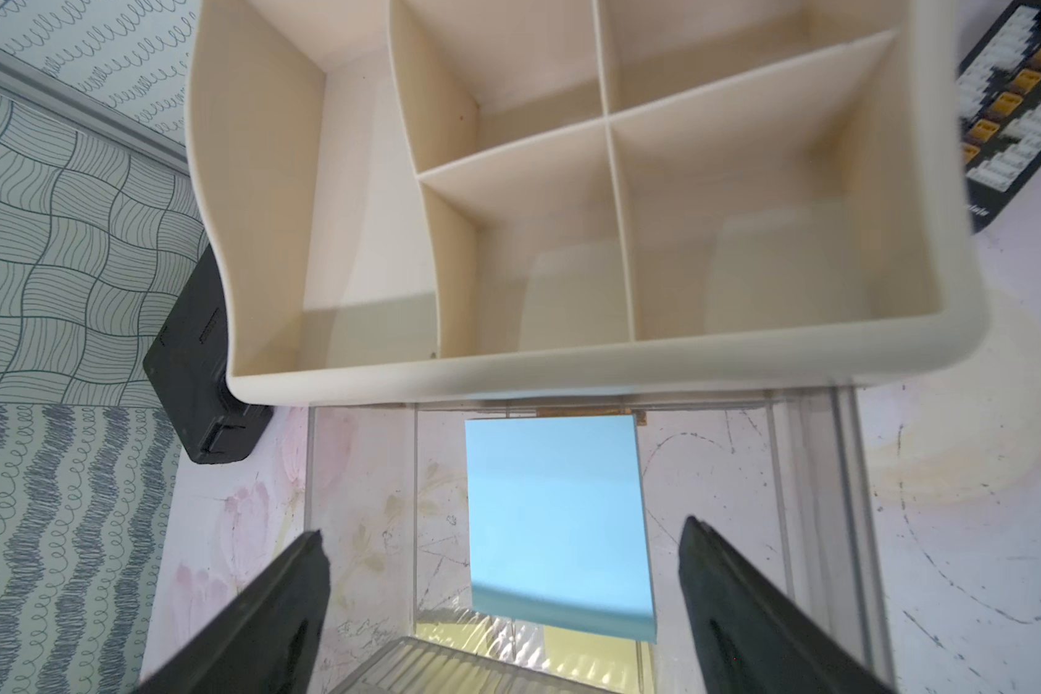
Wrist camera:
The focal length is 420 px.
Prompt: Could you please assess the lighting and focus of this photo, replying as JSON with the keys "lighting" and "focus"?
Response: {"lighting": "bright enough to see clearly, with soft shadows", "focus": "mostly sharp, with the gripper fingers at the bottom blurred"}

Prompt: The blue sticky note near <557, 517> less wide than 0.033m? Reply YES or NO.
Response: NO

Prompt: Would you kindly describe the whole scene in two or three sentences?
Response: A cream-coloured organizer with several compartments, which look empty, takes up the upper part of the view, with a clear plastic container below it that has a light blue square in it. They are on a pale surface with a faint floral pattern, and patterned material and a black object can be seen at the left. Two dark, blurry gripper fingers reach in from the bottom edge.

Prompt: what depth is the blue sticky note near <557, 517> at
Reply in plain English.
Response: Around 0.170m.

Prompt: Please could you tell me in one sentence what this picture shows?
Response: The picture shows a gripper's view of a clear container with a light blue square in it, next to a cream divided organizer on a pale floral surface.

